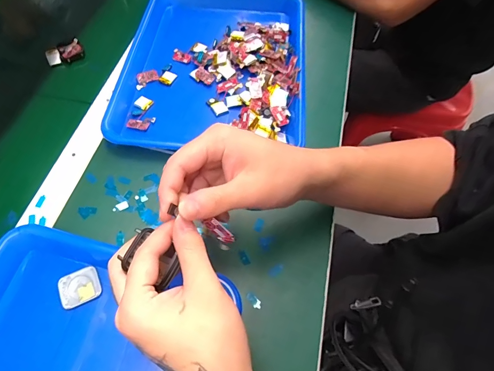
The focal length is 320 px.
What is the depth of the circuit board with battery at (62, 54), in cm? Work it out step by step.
Opposite edges: (47, 62), (82, 46)
Real size ≈ 6.1 cm
Size in pixels = √((82 − 47)² + (62 − 46)²) = 38 px
Depth = focal length × real size / size in pixels = 320 × 6.1 / 38 = 51.4 cm
